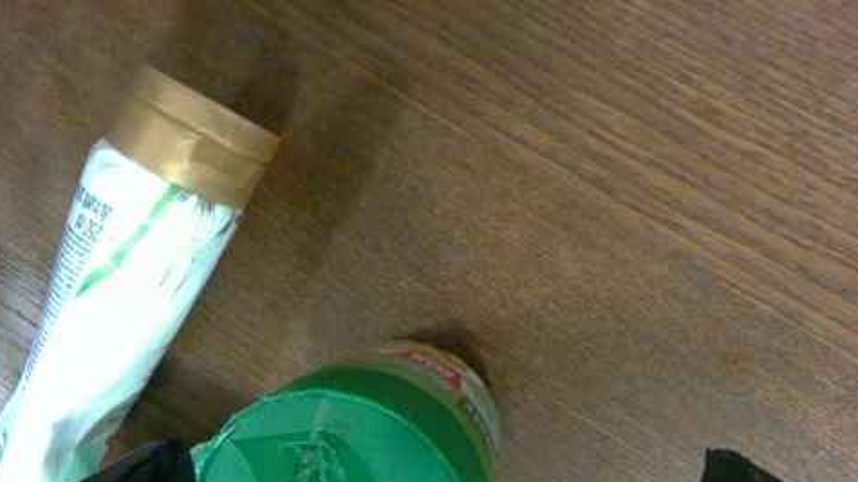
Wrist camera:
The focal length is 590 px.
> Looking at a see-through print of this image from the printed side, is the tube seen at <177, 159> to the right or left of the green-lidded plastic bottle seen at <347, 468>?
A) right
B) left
B
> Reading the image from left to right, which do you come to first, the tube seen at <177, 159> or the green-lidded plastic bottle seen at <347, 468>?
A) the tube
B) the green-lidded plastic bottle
A
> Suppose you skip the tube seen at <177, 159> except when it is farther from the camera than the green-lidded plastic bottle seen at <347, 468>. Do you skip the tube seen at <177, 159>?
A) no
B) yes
A
